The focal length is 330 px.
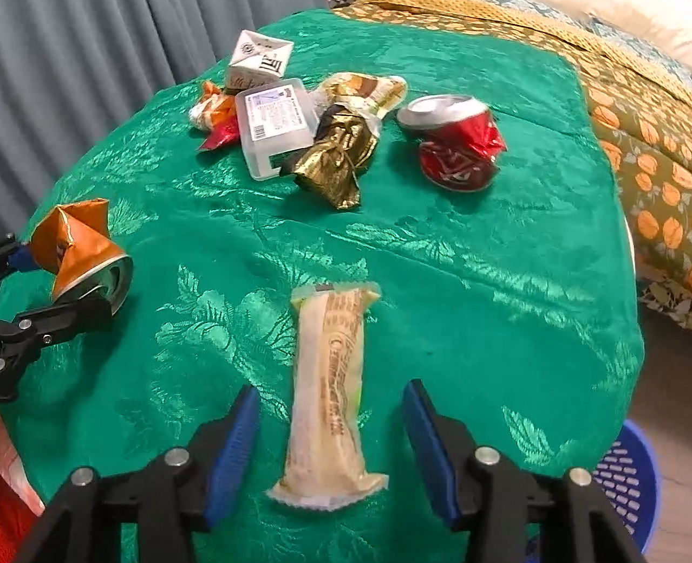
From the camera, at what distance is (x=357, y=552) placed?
0.095 m

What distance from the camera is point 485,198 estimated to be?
206 mm

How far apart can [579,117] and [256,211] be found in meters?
0.405

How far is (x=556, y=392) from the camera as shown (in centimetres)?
12.1

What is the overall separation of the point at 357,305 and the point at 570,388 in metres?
0.106

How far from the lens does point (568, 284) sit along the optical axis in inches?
6.09

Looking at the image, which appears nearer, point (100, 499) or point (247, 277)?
point (100, 499)

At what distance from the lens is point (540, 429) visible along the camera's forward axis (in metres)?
0.114

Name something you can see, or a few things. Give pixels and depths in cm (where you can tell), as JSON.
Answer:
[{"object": "cream snack wrapper", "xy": [328, 388], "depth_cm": 11.7}, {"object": "blue basket", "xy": [626, 481]}]

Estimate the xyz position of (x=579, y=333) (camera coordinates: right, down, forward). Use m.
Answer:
(0.116, 0.022, 0.134)

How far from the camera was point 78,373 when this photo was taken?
149 millimetres

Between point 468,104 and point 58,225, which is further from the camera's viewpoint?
point 468,104

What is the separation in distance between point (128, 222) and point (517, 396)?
29.5cm

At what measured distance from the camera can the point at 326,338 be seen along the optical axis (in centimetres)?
12.9

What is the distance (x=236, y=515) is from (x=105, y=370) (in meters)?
0.113

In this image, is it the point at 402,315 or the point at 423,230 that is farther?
the point at 423,230

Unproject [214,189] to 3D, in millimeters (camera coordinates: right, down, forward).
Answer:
(-99, -72, 235)

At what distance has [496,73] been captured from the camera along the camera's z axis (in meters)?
0.380
